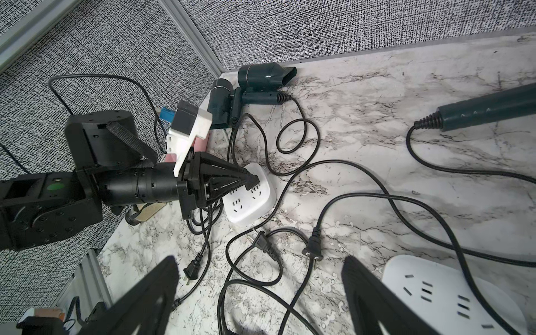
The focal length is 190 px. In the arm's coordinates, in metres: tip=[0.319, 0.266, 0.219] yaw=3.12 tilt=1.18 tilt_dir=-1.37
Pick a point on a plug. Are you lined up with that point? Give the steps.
Plug: pixel (311, 250)
Spot straight below the gripper: (338, 300)
Offset right in the image ≈ -0.020 m
Offset up in the image ≈ 0.054 m
Image right, in the arm's axes = (cos(yaw), sin(yaw)) = (cos(3.12), sin(3.12)) = (-1.000, 0.022)
Image up, in the arm's axes = (-sin(yaw), cos(yaw)) = (-0.022, -1.000)
Move = offset right * image right + offset up * image up = -0.020 * (-1.000, 0.022) + 0.054 * (-0.022, -1.000) = (0.019, -0.054) m
Target = tip + move = (0.319, 0.266) + (0.019, -0.054) = (0.338, 0.212) m
Distance to move = sqrt(0.019^2 + (-0.054)^2) = 0.057 m
Lined up (within 0.02 m)? 0.057 >= 0.02, so no
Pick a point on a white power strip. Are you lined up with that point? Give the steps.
White power strip: pixel (246, 205)
Spot straight below the gripper: (338, 300)
Offset right in the image ≈ -0.126 m
Offset up in the image ≈ 0.136 m
Image right, in the arm's axes = (cos(yaw), sin(yaw)) = (cos(3.12), sin(3.12)) = (-1.000, 0.022)
Image up, in the arm's axes = (-sin(yaw), cos(yaw)) = (-0.022, -1.000)
Move = offset right * image right + offset up * image up = -0.126 * (-1.000, 0.022) + 0.136 * (-0.022, -1.000) = (0.123, -0.139) m
Target = tip + move = (0.319, 0.266) + (0.123, -0.139) = (0.442, 0.127) m
Distance to move = sqrt(0.123^2 + (-0.139)^2) = 0.186 m
Lined up (within 0.02 m)? 0.186 >= 0.02, so no
